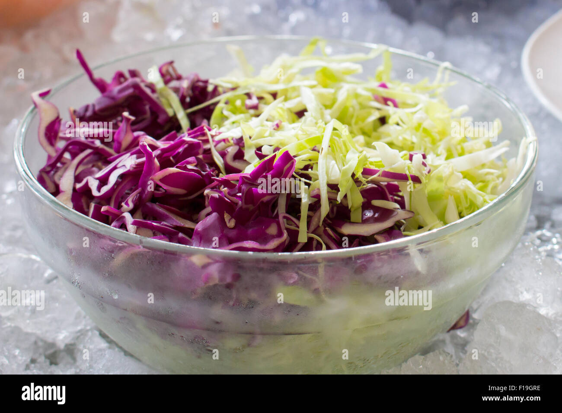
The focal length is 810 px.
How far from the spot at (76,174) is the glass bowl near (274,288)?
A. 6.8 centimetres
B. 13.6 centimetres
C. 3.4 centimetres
B.
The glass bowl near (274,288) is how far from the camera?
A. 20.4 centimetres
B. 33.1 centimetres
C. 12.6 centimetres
B.
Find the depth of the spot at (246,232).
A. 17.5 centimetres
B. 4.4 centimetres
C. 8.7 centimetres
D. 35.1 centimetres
D.
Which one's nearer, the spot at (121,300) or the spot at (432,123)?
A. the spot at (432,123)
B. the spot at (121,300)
B.
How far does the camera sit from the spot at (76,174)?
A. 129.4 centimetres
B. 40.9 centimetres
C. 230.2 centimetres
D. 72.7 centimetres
B.
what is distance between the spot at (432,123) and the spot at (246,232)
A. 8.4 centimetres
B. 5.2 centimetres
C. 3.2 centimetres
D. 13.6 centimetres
D.
